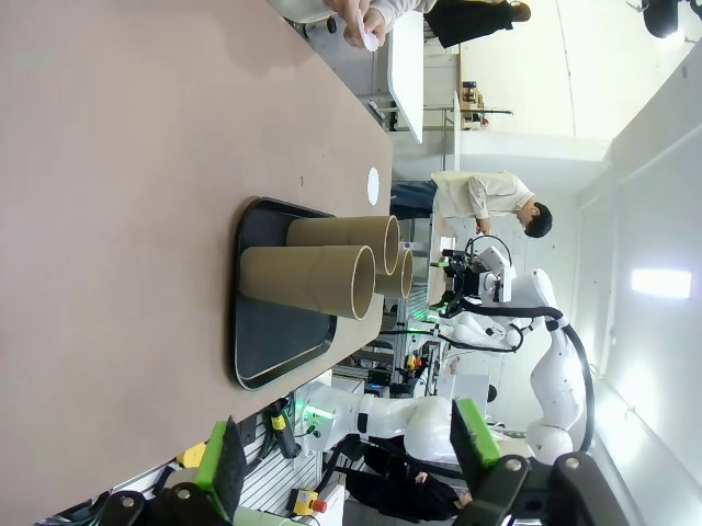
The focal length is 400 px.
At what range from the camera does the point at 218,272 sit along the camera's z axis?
45.5 centimetres

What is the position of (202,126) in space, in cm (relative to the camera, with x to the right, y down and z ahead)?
(-16.4, -15.7, 39.6)

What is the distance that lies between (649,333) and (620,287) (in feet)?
2.36

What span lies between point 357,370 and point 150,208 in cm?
252.8

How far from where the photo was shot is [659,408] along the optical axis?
223.1 cm

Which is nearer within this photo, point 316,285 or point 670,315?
point 316,285

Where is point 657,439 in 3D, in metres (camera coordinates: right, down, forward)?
(2.288, 1.278, 2.146)

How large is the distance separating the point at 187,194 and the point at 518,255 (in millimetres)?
4359

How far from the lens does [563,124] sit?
135.28 inches

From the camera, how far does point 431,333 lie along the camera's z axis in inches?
96.38

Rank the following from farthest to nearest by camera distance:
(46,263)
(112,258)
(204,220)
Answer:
(204,220)
(112,258)
(46,263)

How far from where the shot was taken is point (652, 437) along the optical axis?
7.289ft

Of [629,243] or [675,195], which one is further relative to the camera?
[629,243]

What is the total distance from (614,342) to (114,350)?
3977 mm

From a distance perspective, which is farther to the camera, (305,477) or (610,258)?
(610,258)

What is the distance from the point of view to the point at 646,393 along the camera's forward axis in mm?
2461

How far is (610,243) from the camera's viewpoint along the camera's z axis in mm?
3466

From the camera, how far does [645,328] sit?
8.729 ft

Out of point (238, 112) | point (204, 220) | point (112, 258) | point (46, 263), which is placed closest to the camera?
point (46, 263)

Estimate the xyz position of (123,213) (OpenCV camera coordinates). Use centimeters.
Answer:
(-20.4, -5.0, 31.2)

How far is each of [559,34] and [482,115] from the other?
1.39m

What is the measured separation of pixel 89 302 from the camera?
0.934 ft

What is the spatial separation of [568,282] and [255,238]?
4.43 m
